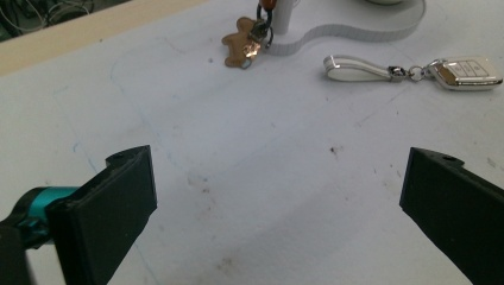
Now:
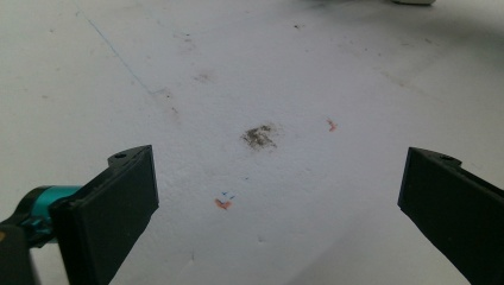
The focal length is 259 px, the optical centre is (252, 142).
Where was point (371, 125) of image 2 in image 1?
out of view
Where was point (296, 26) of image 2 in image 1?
[332, 148]
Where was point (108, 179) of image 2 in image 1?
on the gripper
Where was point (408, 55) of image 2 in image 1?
hidden
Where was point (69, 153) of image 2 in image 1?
out of view
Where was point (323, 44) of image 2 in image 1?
[366, 180]
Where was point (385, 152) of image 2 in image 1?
out of view
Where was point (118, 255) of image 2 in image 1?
on the gripper
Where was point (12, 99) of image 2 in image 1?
out of view
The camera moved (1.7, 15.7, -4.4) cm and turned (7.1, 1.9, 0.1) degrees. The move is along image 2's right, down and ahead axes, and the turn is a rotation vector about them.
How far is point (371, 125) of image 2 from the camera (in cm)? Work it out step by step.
Same point in image 1: out of view, so can't triangulate
Depth ≈ 19.6 cm
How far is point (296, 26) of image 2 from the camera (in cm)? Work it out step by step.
Same point in image 1: (332, 148)
Lens distortion: small
Without the rotation = (332, 148) rotated by (-7.1, -1.9, -0.1) degrees = (324, 180)
Parallax in y = 180 − 26 = 154 px
Pixels from centre = 180 − 142 = 38 px
Depth = (focal length × move down − pixels from centre × move ahead) / parallax = (259 × 15.7 − 38 × (-4.4)) / 154 = (4066.3 − (-167.2)) / 154 = 4233.5 / 154 = 27.5 cm
